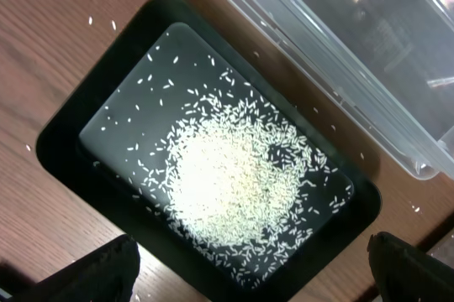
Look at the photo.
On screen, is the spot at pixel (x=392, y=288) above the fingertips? no
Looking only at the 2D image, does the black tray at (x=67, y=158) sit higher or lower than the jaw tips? higher
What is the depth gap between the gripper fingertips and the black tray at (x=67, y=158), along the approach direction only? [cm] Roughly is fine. 16 cm
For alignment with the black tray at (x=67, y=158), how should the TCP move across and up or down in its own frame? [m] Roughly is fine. 0.18 m left, then 0.05 m down
